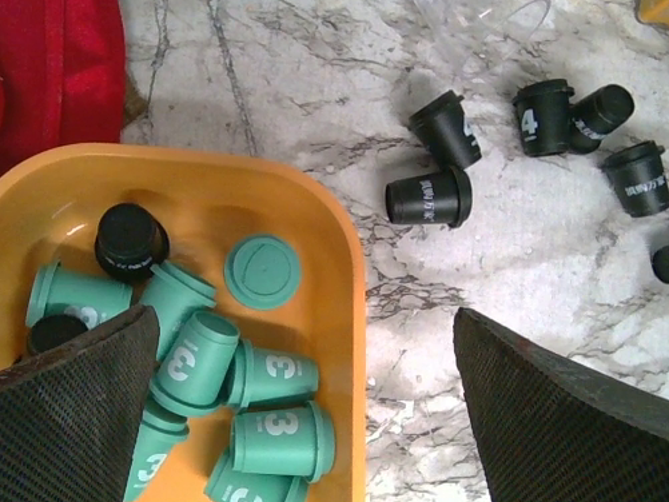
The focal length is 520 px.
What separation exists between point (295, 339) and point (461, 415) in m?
0.106

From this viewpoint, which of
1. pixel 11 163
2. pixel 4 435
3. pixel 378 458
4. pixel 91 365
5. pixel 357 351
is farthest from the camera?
pixel 378 458

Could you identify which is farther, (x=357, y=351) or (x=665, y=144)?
(x=665, y=144)

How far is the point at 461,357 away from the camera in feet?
0.477

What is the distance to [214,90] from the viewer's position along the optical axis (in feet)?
0.987

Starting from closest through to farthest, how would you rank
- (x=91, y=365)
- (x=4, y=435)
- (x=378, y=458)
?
(x=4, y=435) < (x=91, y=365) < (x=378, y=458)

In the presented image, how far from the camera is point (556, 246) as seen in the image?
1.115 ft

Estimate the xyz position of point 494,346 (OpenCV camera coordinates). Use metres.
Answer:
(0.036, 0.021, 0.118)

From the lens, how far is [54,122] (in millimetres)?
264

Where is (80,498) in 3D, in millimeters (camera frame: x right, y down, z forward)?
(-50, 49, 99)

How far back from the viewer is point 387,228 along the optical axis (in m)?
0.312

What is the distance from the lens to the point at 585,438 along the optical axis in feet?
0.262

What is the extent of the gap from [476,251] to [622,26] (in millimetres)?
218

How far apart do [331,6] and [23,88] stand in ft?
0.616

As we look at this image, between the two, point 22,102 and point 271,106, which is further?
point 271,106

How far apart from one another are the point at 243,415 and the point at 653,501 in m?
0.197

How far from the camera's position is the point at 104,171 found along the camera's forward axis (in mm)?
227

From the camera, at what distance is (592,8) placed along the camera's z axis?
1.269ft

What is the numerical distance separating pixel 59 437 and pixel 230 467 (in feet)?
0.526

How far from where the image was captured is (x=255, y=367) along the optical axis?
24.4cm

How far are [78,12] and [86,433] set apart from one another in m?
0.243

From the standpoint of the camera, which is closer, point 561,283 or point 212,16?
point 212,16

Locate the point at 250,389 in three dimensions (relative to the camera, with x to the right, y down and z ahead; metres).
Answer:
(-0.039, 0.064, 0.238)
